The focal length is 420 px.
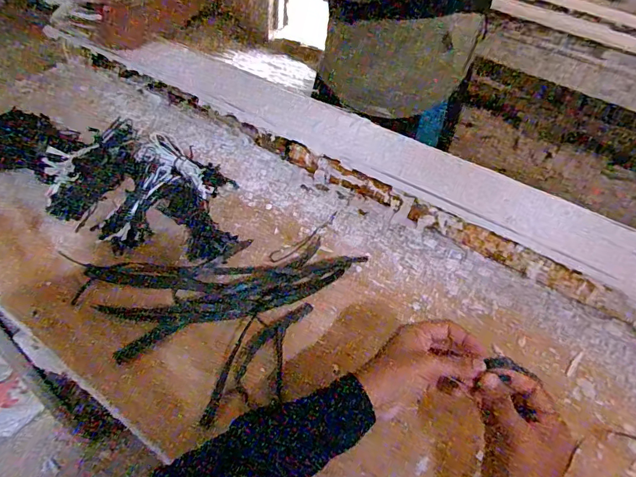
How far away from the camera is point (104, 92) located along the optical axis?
2.630ft

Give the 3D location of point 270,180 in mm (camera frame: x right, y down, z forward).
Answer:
(-79, -95, 685)

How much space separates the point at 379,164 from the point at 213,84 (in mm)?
328

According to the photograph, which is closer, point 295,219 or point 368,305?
point 368,305

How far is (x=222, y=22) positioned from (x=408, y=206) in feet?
7.954

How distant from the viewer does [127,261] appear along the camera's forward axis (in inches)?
20.37

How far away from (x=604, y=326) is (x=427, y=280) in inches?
8.76

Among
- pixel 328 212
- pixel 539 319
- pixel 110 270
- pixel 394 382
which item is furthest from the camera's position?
pixel 328 212

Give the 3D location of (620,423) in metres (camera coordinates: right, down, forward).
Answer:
(0.330, 0.202, 0.492)

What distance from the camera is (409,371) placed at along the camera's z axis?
1.345ft

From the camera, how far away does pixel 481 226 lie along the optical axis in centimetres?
60.7

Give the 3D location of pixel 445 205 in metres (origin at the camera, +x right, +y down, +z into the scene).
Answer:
(0.180, -0.048, 0.620)

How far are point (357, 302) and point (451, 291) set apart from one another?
134 millimetres

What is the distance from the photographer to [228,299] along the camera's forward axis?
514 mm

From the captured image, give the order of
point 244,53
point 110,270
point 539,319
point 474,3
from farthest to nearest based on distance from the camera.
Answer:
point 244,53 → point 474,3 → point 539,319 → point 110,270

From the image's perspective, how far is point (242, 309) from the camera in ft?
1.664

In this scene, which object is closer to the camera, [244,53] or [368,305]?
[368,305]

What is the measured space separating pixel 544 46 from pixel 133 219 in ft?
4.085

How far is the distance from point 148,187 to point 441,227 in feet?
1.381

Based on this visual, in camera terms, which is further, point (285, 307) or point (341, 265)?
point (341, 265)

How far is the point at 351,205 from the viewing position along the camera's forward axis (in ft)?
2.190

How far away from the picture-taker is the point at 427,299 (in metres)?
0.571

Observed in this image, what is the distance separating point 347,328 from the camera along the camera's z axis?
0.522 metres
